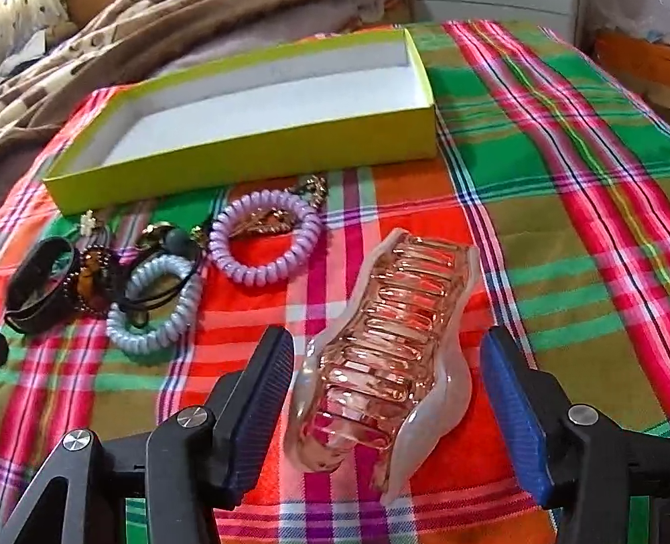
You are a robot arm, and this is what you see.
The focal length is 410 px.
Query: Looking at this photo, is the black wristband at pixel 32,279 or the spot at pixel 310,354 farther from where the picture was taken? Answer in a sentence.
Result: Between the black wristband at pixel 32,279 and the spot at pixel 310,354, the greater distance from the camera belongs to the black wristband at pixel 32,279.
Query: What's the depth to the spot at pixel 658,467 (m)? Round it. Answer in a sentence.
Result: The distance from the camera to the spot at pixel 658,467 is 0.06 meters.
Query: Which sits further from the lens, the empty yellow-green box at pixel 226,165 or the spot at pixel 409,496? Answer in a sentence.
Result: When the spot at pixel 409,496 and the empty yellow-green box at pixel 226,165 are compared by camera distance, the farther is the empty yellow-green box at pixel 226,165.
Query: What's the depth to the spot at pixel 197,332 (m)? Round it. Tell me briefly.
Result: The depth of the spot at pixel 197,332 is 0.17 meters.
